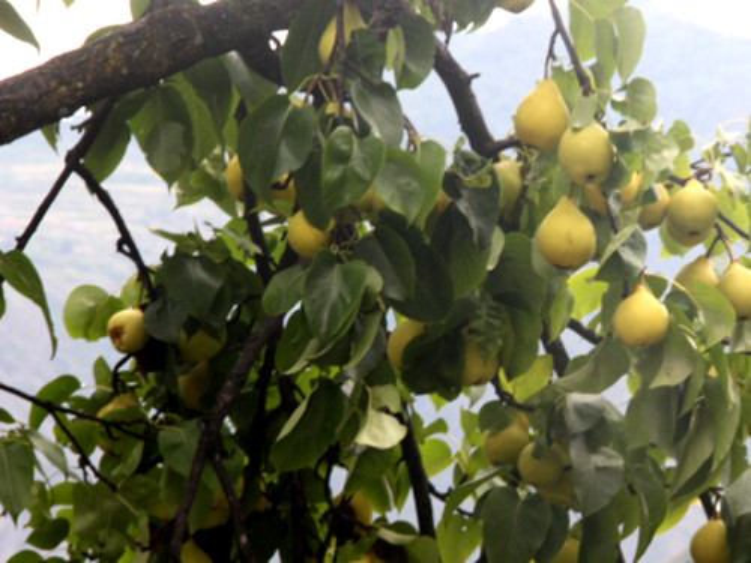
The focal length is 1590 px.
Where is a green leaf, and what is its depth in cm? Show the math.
Location: (274, 141)
Endpoints: (251, 188), (293, 104)
Size in pixels = √((293 − 251)² + (188 − 104)²) = 94 px
True size ≈ 10.1 cm
Distance = focal length × true size / size in pixels = 1590 × 10.1 / 94 = 170.8 cm
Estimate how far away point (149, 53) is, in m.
1.907
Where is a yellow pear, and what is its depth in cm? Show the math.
Location: (567, 236)
Endpoints: (560, 198), (573, 269)
Size in pixels = √((573 − 560)² + (269 − 198)²) = 72 px
True size ≈ 8.3 cm
Distance = focal length × true size / size in pixels = 1590 × 8.3 / 72 = 183.3 cm
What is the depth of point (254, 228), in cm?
236.3
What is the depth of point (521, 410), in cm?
212.6
